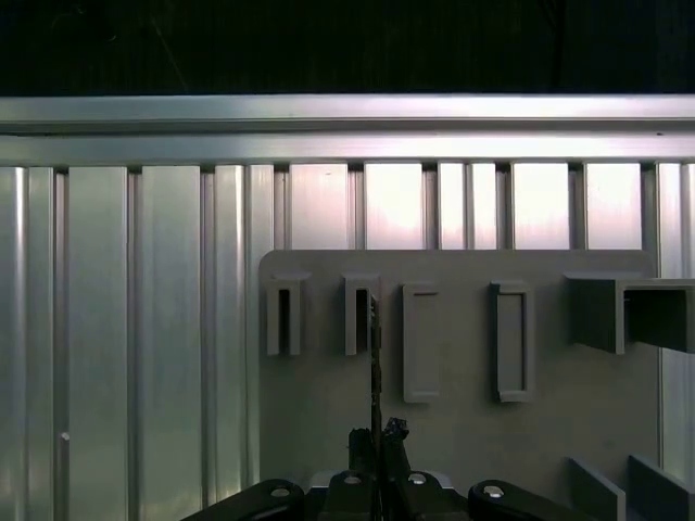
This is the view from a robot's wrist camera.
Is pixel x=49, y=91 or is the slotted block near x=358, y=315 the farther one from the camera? pixel x=49, y=91
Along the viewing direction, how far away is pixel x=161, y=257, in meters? 0.227 m
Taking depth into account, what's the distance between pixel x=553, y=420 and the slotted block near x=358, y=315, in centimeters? 11.8 cm
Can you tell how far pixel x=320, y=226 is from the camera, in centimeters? 22.8 cm
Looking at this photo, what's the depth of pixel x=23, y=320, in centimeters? 22.6 cm
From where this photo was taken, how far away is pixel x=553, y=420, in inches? 8.8 in
